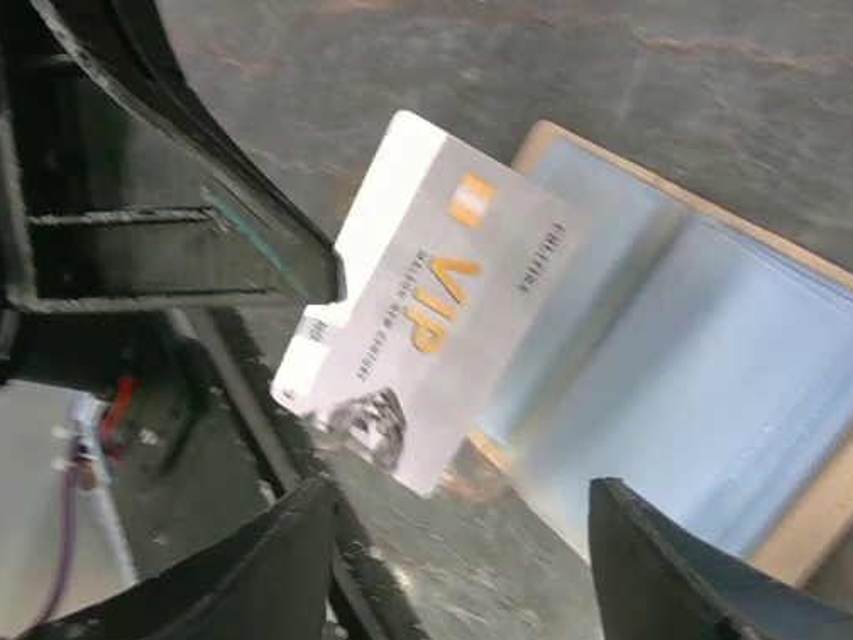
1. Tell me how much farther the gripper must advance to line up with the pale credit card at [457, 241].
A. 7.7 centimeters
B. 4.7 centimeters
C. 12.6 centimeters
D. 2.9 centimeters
A
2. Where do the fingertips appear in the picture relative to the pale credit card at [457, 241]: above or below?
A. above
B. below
B
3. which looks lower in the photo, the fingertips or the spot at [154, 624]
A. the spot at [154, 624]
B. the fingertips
A
